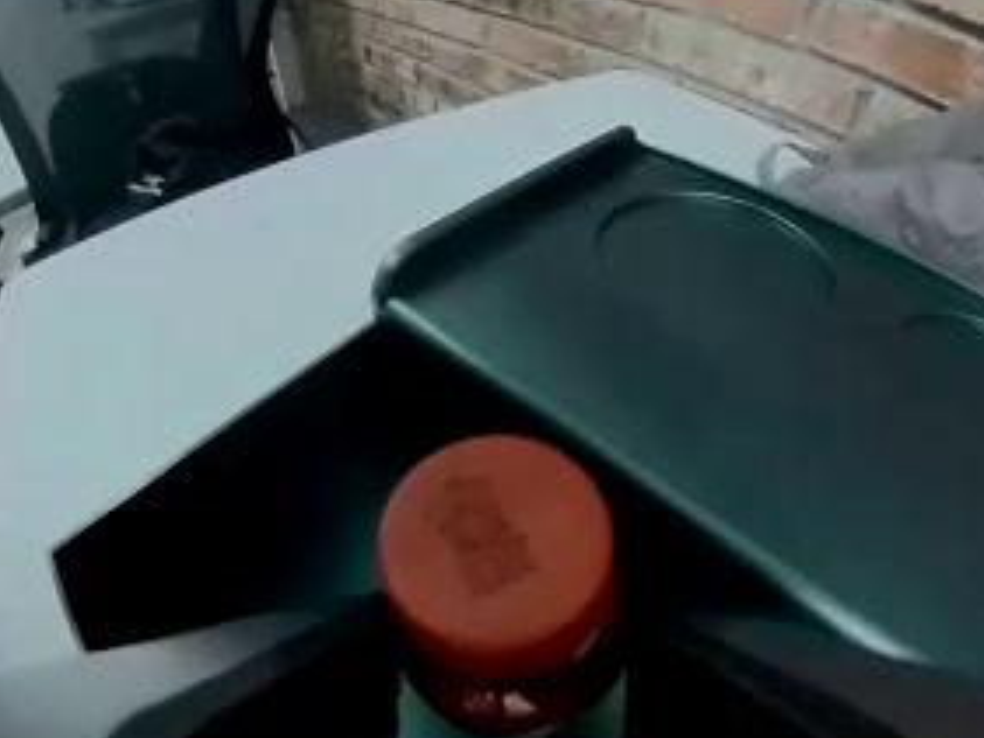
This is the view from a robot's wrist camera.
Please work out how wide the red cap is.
39 mm.

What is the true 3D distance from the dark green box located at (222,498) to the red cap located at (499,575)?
108 mm.

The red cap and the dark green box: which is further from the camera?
The dark green box.

